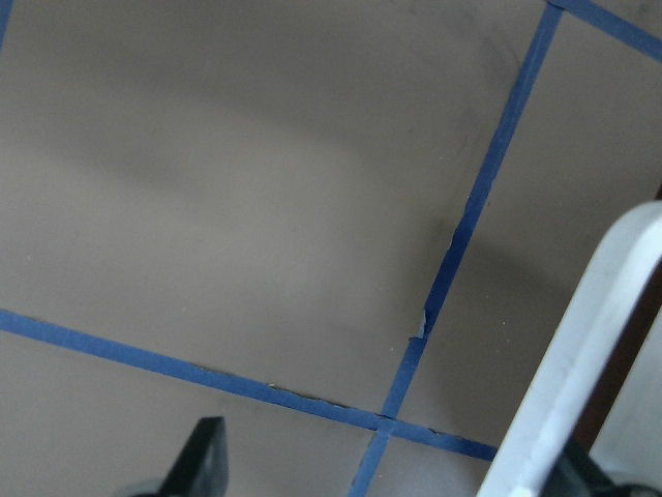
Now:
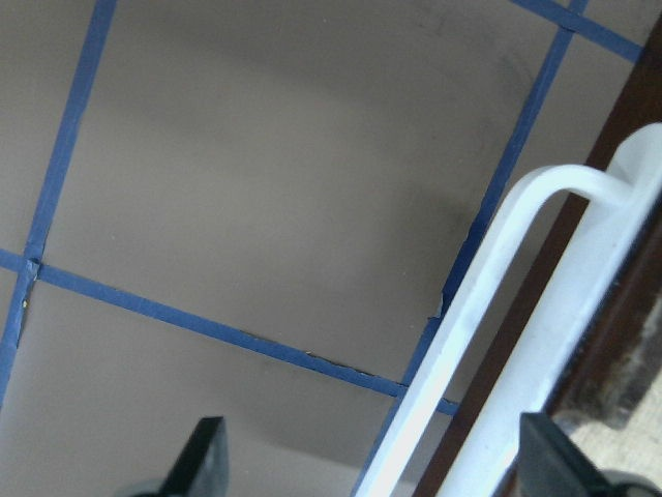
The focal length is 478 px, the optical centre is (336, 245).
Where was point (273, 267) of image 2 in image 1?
[227, 287]
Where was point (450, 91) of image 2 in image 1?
[427, 77]
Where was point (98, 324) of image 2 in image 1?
[15, 363]
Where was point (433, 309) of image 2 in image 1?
[415, 328]
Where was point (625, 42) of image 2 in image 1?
[618, 22]
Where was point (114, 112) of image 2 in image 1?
[24, 105]
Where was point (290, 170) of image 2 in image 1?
[243, 172]
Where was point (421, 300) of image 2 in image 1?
[401, 319]
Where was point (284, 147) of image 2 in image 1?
[236, 145]
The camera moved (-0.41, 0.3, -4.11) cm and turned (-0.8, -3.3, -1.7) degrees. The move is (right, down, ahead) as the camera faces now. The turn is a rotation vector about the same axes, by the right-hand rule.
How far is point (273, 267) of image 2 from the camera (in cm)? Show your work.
In image 1: (227, 287)
Lens distortion: small
Without the rotation = (227, 287) rotated by (0.8, 3.3, 1.7) degrees = (255, 277)
Parallax in x = 255 - 273 = -18 px
Pixels from centre = 255 - 336 = -81 px
Depth = (focal length · move right - pixels from centre · move ahead) / parallax = (478 · (-0.41) - (-81) · (-4.11)) / (-18) = (-195.98 - 332.91) / (-18) = -528.89 / (-18) = 29.4 cm
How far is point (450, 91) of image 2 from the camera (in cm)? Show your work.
In image 1: (427, 77)
Lens distortion: small
Without the rotation = (427, 77) rotated by (0.8, 3.3, 1.7) degrees = (462, 70)
Parallax in y = 70 - 91 = -21 px
Pixels from centre = 70 - 245 = -175 px
Depth = (focal length · move down - pixels from centre · move ahead) / parallax = (478 · 0.3 - (-175) · (-4.11)) / (-21) = (143.4 - 719.25) / (-21) = -575.85 / (-21) = 27.4 cm
